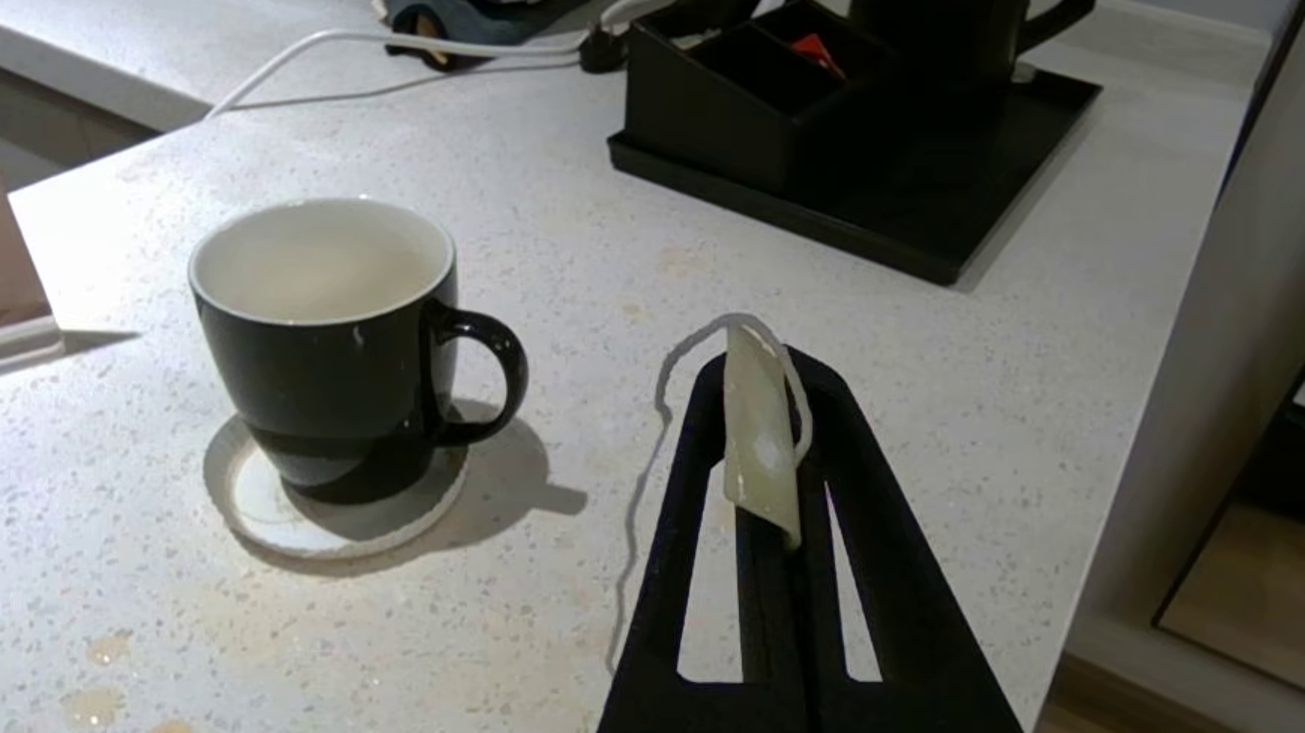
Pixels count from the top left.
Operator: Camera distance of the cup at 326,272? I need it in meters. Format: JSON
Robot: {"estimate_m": 0.378}
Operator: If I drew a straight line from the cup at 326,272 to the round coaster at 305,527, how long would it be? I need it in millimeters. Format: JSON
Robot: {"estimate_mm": 99}
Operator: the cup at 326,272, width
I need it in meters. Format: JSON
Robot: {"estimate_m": 0.092}
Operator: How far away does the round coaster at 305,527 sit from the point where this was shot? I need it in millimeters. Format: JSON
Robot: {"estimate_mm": 384}
